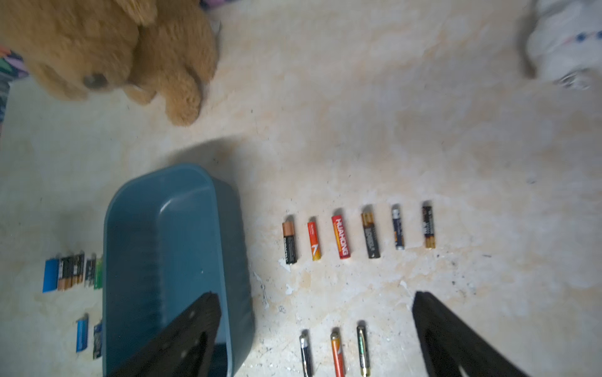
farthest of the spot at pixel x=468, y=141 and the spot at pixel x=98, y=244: spot at pixel x=98, y=244
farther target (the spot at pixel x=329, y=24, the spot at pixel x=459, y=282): spot at pixel x=329, y=24
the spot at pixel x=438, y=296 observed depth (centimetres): 22.6
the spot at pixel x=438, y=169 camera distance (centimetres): 24.7
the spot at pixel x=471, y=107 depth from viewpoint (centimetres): 24.9
